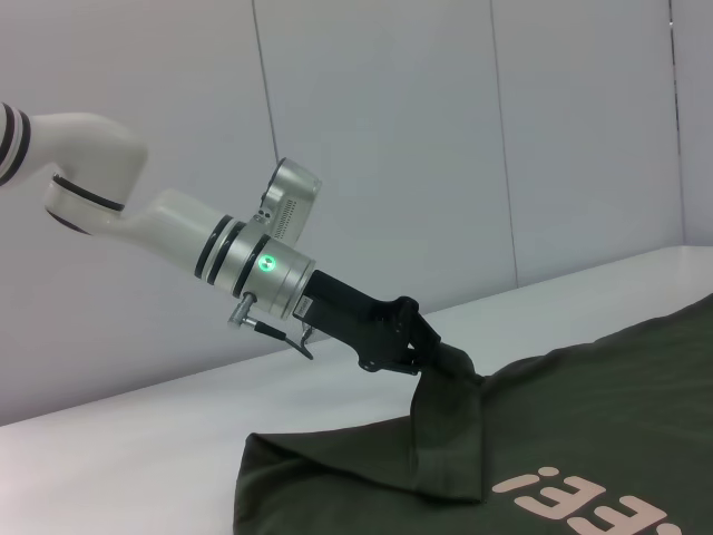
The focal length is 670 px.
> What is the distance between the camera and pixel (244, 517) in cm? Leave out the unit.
45.6
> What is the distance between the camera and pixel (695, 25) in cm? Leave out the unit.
118.9
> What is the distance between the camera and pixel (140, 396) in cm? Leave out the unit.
80.3
